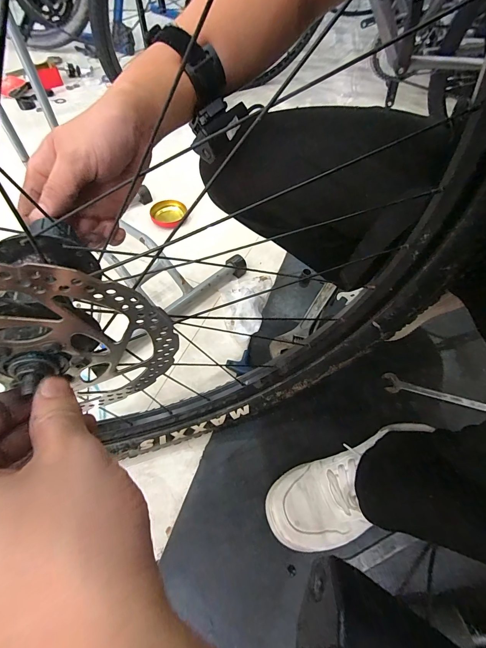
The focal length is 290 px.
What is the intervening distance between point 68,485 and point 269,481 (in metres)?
0.43

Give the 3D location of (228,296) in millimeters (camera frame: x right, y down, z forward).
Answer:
(-33, -67, 672)

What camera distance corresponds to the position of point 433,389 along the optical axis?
22.15 inches

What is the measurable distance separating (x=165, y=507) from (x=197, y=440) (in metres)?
0.10

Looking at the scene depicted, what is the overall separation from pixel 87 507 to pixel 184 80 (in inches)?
12.57

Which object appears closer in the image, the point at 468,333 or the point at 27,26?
the point at 468,333

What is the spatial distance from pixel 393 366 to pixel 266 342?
0.837ft

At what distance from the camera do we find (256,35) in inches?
10.31

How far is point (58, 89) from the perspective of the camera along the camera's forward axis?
3.972 feet

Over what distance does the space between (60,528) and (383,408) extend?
539mm

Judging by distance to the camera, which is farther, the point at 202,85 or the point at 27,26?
the point at 27,26

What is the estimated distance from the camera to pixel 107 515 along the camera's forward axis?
0.341 ft

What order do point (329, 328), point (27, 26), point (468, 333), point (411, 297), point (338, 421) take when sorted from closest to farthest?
point (411, 297) < point (329, 328) < point (338, 421) < point (468, 333) < point (27, 26)

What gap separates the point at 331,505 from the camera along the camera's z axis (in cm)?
40.5

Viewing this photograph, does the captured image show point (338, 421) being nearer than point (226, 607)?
No

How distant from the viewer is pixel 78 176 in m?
0.22

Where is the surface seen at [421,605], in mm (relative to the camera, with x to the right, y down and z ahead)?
(224, 349, 389)

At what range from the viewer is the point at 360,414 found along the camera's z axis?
52.4 cm

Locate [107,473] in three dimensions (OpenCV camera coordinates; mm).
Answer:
(-51, 56, 116)

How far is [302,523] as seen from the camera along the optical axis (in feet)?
1.31

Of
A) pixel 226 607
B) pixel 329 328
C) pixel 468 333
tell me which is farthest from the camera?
pixel 468 333

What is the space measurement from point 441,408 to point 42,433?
62.0 centimetres

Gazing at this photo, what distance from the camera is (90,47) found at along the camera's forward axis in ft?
4.95
